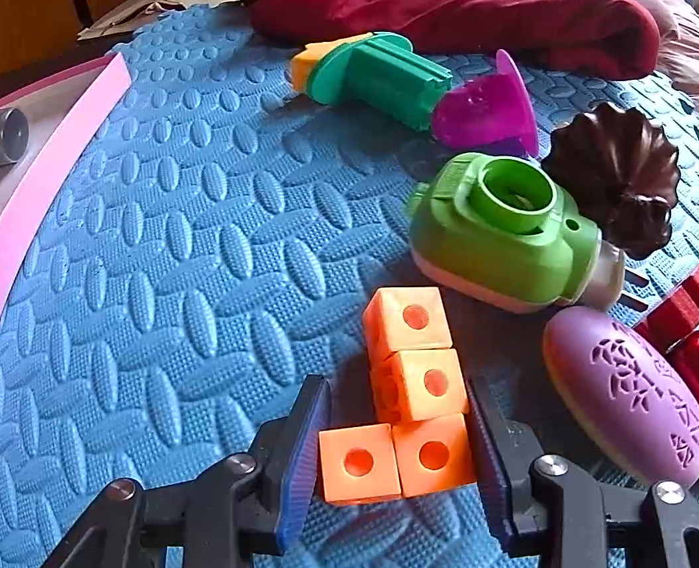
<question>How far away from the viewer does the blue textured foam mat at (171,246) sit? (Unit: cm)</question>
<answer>16.7 centimetres</answer>
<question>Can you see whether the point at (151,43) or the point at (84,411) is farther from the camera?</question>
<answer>the point at (151,43)</answer>
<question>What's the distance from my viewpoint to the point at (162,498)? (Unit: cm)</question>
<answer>7.1 centimetres</answer>
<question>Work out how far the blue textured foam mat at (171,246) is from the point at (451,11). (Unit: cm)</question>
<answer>22.9 centimetres</answer>
